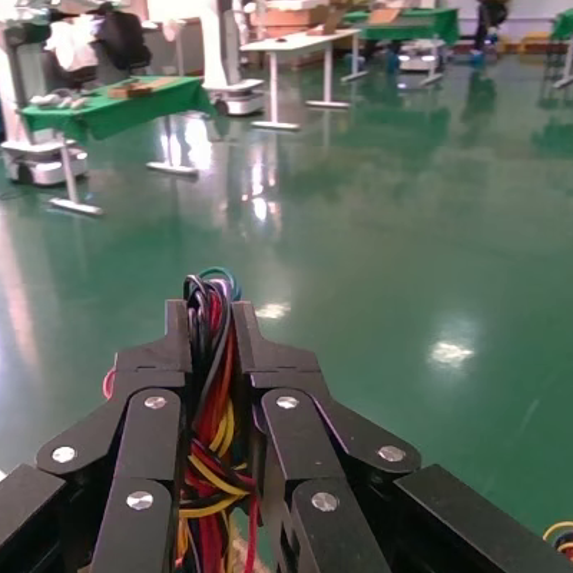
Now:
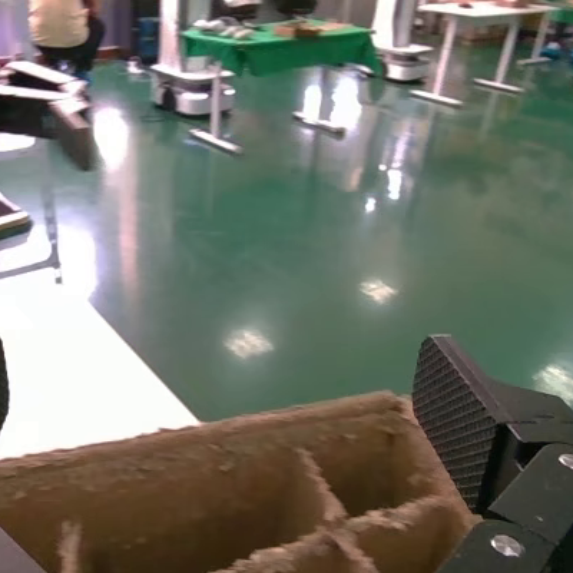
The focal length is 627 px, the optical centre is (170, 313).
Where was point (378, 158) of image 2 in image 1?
[239, 190]
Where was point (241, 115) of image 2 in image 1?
[98, 175]
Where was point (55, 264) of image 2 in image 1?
out of view
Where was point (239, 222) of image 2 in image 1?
[114, 282]
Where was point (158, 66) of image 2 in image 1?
[7, 143]
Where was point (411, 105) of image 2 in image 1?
[255, 135]
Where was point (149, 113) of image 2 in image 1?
[9, 190]
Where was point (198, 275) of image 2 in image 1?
[82, 344]
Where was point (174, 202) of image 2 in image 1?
[47, 275]
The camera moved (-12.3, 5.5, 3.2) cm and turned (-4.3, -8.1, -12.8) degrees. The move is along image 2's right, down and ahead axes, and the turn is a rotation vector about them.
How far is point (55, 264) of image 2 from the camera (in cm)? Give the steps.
In image 1: out of view, so can't triangulate
Depth by eye ≈ 192.8 cm
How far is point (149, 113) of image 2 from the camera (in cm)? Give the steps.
In image 1: (9, 190)
Lens distortion: small
With the camera's turn undone = (9, 190) rotated by (4.3, 8.1, 12.8) degrees = (134, 121)
Parallax in x = 134 − 149 = -15 px
Pixels from centre = 134 − 170 = -36 px
Depth = (focal length × move right − pixels from centre × move ahead) / parallax = (627 × (-12.3) − (-36) × 3.2) / (-15) = (-7712.1 − (-115.2)) / (-15) = -7596.9 / (-15) = 506.5 cm
